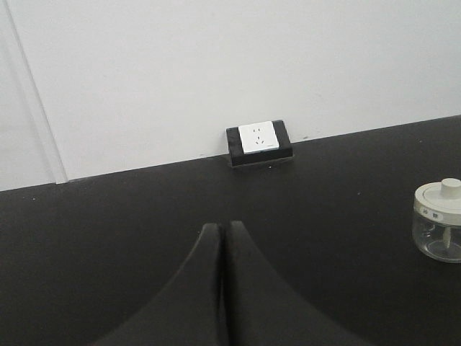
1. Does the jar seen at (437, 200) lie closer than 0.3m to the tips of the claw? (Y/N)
N
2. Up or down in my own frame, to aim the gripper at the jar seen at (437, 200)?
down
